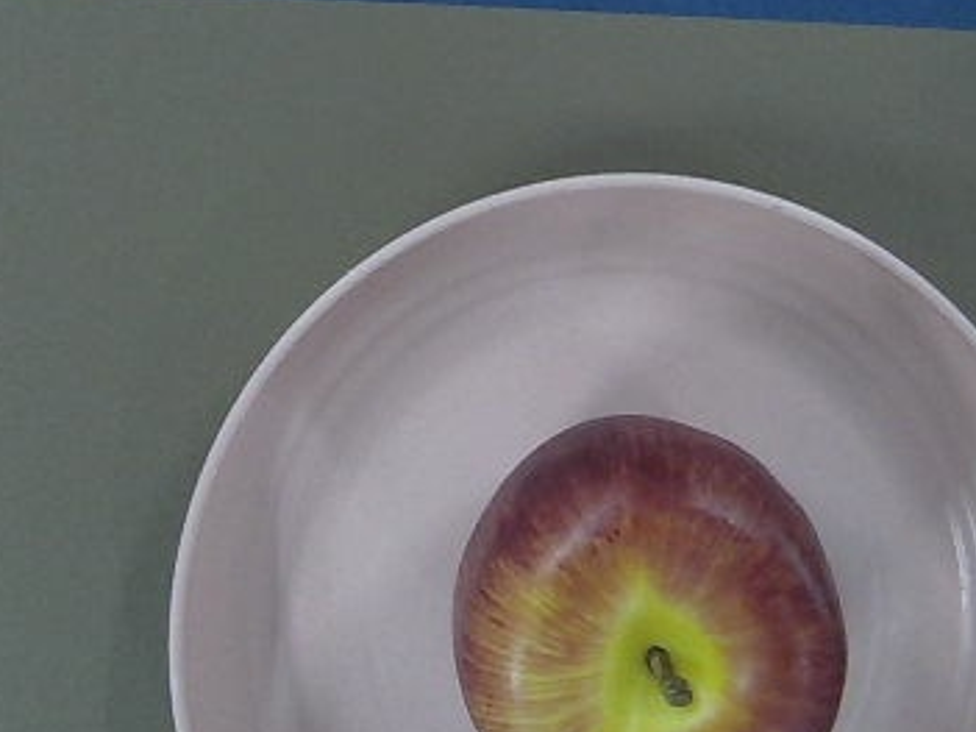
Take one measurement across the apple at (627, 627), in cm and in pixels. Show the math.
Actual size ≈ 7.3 cm
Opposite edges: (454, 627), (843, 627)
Size in the image = 843 − 454 = 389 px
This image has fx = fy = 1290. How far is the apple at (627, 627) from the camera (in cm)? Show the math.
Depth = focal length × actual size / size in the image = 1290 × 7.3 / 389 = 24.2 cm
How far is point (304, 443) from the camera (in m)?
0.297
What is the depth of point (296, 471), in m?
0.298
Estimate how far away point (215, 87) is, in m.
0.313
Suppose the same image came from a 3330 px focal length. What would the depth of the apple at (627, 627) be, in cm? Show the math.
Depth = focal length × actual size / size in the image = 3330 × 7.3 / 389 = 62.5 cm
